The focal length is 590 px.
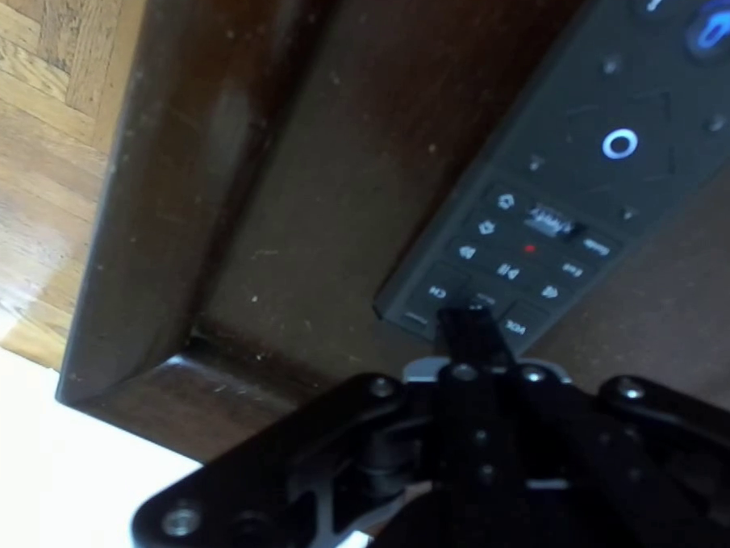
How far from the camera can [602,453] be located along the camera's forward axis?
0.309 feet

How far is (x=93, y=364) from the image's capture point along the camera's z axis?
19.4 cm

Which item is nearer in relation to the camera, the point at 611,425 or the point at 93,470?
the point at 611,425

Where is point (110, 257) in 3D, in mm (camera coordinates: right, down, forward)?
(-71, -4, 164)

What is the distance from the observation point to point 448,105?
15.2 cm

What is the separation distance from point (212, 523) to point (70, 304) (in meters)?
1.287

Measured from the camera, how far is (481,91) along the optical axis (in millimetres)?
149

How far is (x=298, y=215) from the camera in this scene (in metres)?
0.179

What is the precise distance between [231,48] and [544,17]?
0.235 feet

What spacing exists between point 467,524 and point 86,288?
0.139 m

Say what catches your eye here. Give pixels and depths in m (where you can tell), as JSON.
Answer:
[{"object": "VOL key", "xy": [516, 324], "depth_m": 0.169}, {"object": "blue-lit key", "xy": [719, 28], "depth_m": 0.114}, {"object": "remote control", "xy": [586, 181], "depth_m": 0.137}, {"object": "white ring", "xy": [619, 144]}, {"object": "CH key", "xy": [436, 292], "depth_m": 0.166}]

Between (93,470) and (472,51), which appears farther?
(93,470)

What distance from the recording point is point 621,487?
0.087m

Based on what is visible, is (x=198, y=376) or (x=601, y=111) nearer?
(x=601, y=111)

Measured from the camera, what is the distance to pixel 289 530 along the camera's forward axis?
0.092 metres

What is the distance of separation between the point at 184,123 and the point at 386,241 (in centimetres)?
6.9

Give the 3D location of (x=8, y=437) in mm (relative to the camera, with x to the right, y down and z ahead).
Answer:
(-760, 349, 1244)

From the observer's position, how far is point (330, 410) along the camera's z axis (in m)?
0.112
